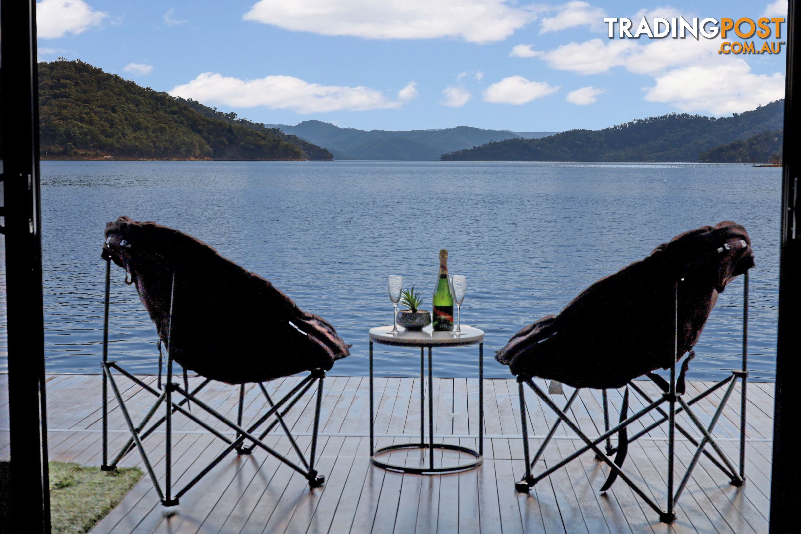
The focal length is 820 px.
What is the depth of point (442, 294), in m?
2.941
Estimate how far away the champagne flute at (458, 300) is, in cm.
288.7
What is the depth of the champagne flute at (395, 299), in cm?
293.9
